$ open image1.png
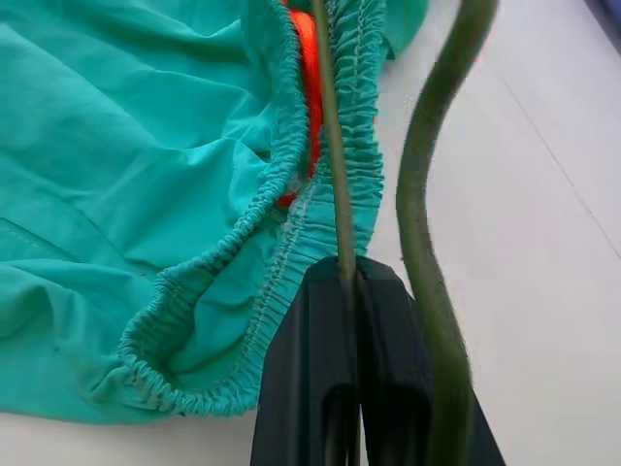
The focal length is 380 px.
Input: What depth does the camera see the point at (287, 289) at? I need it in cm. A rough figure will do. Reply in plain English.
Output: From where the picture was taken, the point at (287, 289) is about 11 centimeters away.
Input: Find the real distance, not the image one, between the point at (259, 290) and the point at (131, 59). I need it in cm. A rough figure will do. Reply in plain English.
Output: The vector from the point at (259, 290) to the point at (131, 59) has a length of 12 centimeters.
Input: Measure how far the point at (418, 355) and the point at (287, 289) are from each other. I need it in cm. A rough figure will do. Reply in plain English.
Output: From the point at (418, 355) to the point at (287, 289) it is 5 centimeters.
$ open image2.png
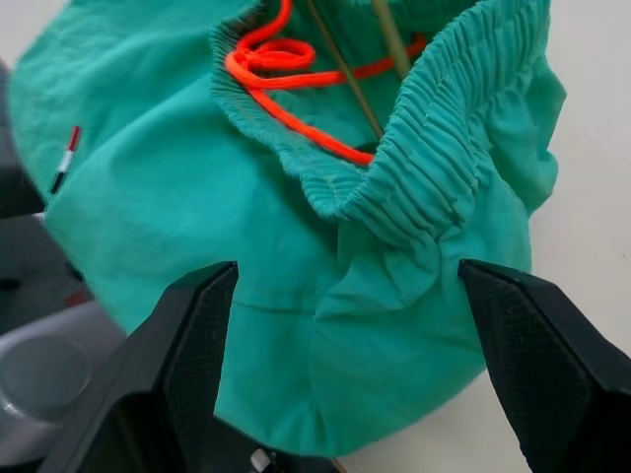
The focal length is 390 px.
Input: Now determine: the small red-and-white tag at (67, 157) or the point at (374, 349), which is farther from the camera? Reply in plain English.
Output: Given the small red-and-white tag at (67, 157) and the point at (374, 349), the farther one from the lens is the small red-and-white tag at (67, 157).
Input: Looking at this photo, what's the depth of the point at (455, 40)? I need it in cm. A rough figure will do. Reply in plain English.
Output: The point at (455, 40) appears at a camera distance of 9 centimeters.
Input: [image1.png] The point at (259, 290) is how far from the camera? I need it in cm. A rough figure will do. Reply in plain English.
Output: The depth at the point at (259, 290) is 11 centimeters.
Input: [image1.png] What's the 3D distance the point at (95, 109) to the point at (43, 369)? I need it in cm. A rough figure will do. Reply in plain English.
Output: A straight line from the point at (95, 109) to the point at (43, 369) would be 9 centimeters long.
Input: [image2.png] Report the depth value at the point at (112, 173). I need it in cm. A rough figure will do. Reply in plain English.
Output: The point at (112, 173) appears at a camera distance of 14 centimeters.
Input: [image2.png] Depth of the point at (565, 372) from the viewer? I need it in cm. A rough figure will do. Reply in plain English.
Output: The point at (565, 372) appears at a camera distance of 6 centimeters.
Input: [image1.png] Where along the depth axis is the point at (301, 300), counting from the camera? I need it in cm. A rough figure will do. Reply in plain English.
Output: The range from the camera to the point at (301, 300) is 7 centimeters.
